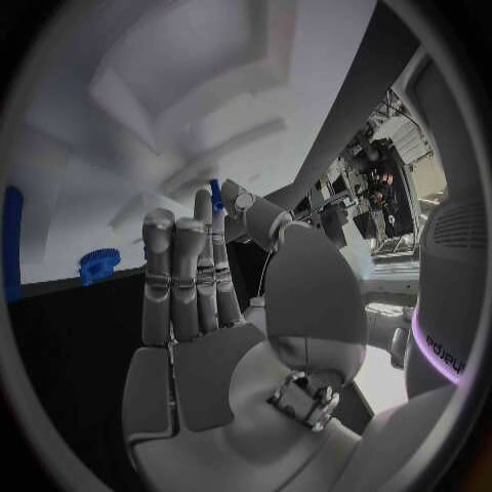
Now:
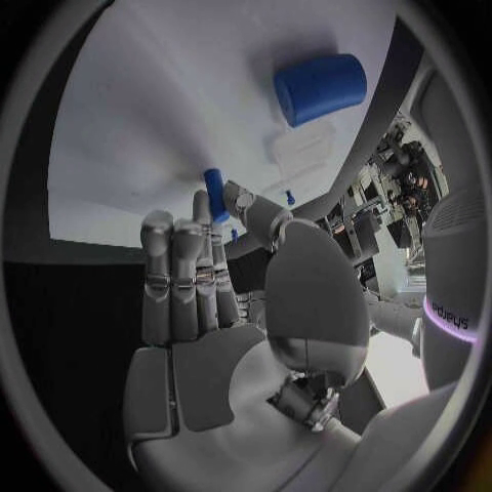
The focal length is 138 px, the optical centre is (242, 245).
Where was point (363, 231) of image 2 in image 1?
[330, 224]
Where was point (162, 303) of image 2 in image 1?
on the gripper
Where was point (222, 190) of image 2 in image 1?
moved
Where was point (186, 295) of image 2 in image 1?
moved
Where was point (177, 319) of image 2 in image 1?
on the gripper
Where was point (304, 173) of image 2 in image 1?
[243, 145]
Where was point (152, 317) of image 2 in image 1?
on the gripper
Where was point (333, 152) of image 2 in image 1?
[301, 102]
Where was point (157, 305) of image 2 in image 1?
on the gripper
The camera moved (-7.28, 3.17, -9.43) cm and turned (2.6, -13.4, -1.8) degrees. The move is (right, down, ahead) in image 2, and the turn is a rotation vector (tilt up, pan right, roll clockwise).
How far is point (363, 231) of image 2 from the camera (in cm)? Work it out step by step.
Match in image 1: (330, 224)
Lens distortion: too large to triangulate
Estimated depth ≈ 106.0 cm
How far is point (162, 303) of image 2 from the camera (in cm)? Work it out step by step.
Match in image 1: it moves with the camera, so can't triangulate
Estimated depth ≈ 7.2 cm
